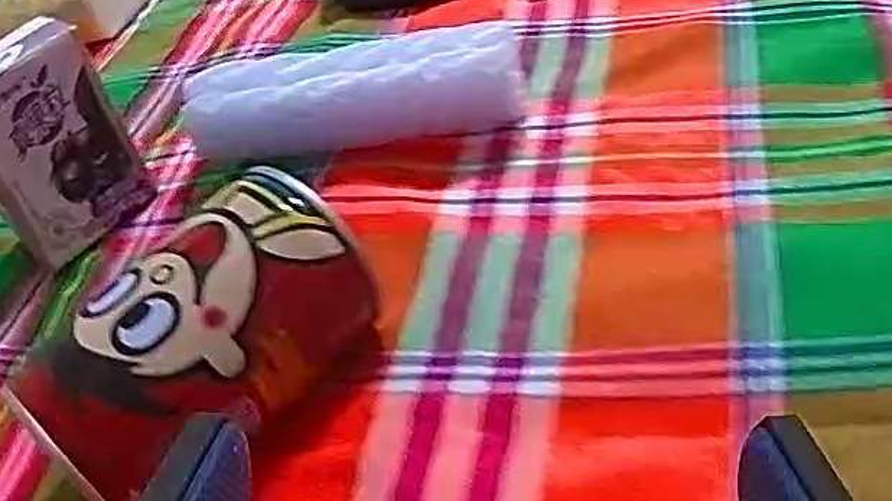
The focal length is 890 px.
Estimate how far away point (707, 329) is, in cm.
20.6
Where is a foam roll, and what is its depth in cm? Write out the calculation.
Location: (381, 91)
Endpoints: (183, 119), (519, 71)
Apparent size = √((519 − 183)² + (119 − 71)²) = 339 px
Physical size ≈ 10.8 cm
Depth = focal length × physical size ÷ apparent size = 890 × 10.8 ÷ 339 = 28.4 cm
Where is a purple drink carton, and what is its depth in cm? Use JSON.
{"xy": [38, 130], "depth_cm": 25.9}
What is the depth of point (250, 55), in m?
0.359
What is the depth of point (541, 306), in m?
0.224
